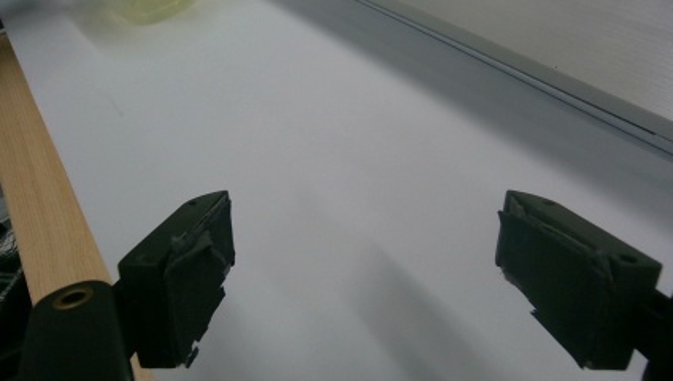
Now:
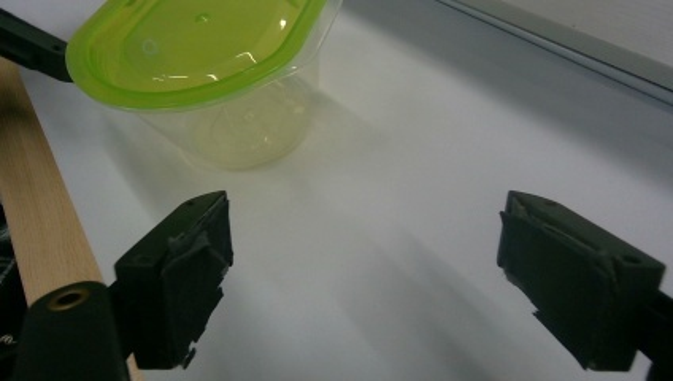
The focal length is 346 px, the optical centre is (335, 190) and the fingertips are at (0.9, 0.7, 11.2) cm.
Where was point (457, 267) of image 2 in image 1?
[442, 275]
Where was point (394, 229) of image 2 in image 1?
[383, 239]
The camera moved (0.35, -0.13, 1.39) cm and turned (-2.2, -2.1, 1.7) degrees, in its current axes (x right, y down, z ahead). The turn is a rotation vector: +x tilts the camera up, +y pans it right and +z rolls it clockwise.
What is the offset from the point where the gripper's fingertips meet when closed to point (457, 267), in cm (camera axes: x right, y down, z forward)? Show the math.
Match in image 1: (442, 275)
Lens distortion: small
With the camera's turn undone = (442, 275) rotated by (2.2, 2.1, -1.7) degrees = (457, 259)
Parallax in y = 259 - 267 = -8 px, too small to triangulate
Depth by eye ≈ 13.5 cm
Right of the camera = (x - centre x) * depth / focal length = (457 - 335) * 13.5 / 346 = 4.8 cm
Down from the camera = (y - centre y) * depth / focal length = (267 - 190) * 13.5 / 346 = 3.0 cm
From the fingertips = (right, down, depth) - fingertips = (4.8, 3.0, 13.5) - (0.9, 0.7, 11.2) = (3.9, 2.3, 2.3) cm
Is that point where the fingertips would close? no
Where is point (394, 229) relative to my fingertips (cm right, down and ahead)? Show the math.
Match in image 1: (383, 239)
Lens distortion: small
With the camera's turn undone = (383, 239) rotated by (2.2, 2.1, -1.7) degrees = (397, 224)
Parallax in y = 224 - 229 = -5 px, too small to triangulate
Depth by eye ≈ 14.7 cm
Right of the camera = (x - centre x) * depth / focal length = (394 - 335) * 14.7 / 346 = 2.5 cm
Down from the camera = (y - centre y) * depth / focal length = (229 - 190) * 14.7 / 346 = 1.7 cm
From the fingertips = (right, down, depth) - fingertips = (2.5, 1.7, 14.7) - (0.9, 0.7, 11.2) = (1.6, 1.0, 3.5) cm
Is that point where the fingertips would close? no
